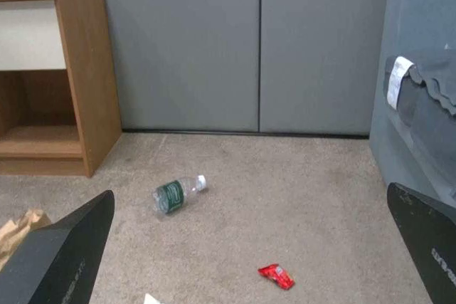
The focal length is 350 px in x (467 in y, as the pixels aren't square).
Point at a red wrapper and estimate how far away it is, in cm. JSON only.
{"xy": [272, 270], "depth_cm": 77.4}
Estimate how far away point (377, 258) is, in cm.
80.1
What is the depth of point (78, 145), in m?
1.144
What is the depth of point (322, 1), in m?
1.113
